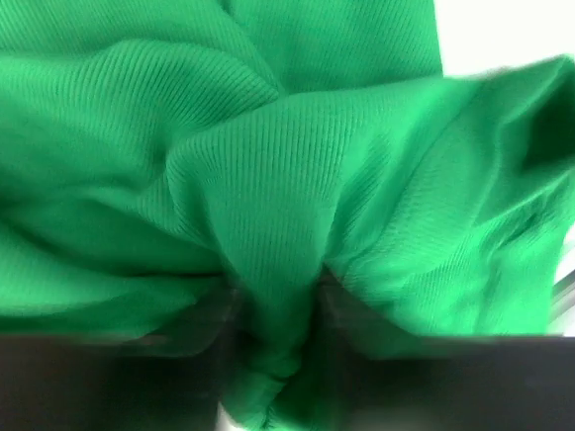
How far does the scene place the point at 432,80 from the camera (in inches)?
5.13

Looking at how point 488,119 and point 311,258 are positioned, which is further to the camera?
point 488,119

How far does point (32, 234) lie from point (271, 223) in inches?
3.13

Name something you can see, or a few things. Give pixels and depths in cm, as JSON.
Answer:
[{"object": "green cloth", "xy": [270, 158], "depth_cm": 11.0}]

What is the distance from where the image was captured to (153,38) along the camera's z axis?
121 mm

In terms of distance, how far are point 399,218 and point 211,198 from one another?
62mm

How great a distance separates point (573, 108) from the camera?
13.6cm

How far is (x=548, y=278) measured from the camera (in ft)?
0.509

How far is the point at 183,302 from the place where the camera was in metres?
0.128

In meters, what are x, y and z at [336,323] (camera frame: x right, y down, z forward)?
(0.011, 0.024, 0.086)

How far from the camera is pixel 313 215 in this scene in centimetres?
11.4

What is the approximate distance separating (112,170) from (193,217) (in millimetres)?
31

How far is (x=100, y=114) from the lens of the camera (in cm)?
11.4

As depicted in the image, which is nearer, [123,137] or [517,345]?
[517,345]

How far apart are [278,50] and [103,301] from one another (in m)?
0.101

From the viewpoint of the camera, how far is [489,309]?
0.155 meters

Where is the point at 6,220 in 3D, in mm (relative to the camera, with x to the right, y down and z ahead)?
(-91, 2, 125)
